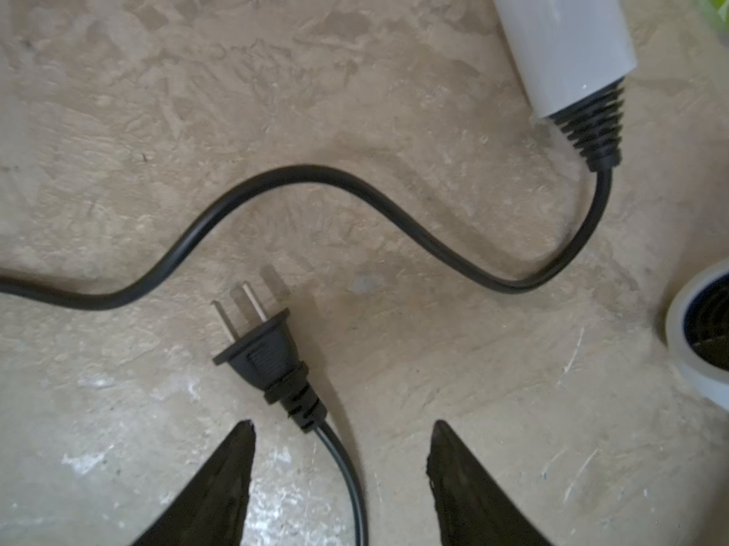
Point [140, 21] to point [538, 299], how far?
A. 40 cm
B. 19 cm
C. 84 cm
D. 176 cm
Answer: B.
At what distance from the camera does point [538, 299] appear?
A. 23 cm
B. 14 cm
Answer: B.
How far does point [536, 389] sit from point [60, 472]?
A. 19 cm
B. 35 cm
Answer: A.
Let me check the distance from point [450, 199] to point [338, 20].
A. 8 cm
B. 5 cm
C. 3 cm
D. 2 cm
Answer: A.
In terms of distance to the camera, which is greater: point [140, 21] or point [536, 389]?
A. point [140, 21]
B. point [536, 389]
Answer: B.
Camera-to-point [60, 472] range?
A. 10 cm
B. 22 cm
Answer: A.
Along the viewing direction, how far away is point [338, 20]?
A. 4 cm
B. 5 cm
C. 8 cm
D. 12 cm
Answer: D.
